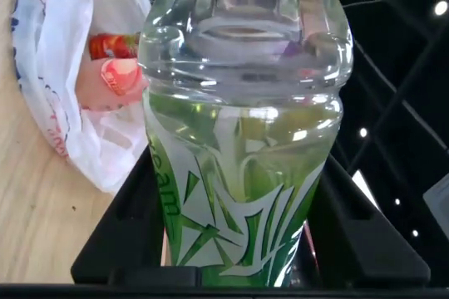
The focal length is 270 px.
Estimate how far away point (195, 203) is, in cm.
8.4
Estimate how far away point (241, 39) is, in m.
0.071
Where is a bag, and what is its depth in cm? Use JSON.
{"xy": [57, 124], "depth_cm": 24.0}
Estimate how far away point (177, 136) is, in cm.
7.5
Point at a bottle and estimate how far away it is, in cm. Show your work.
Pixel: (239, 183)
Edge pixels: (150, 143), (333, 143)
Apparent size = 333 - 150 = 183 px
Actual size ≈ 5.5 cm
Depth = focal length × actual size / apparent size = 270 × 5.5 / 183 = 8.1 cm
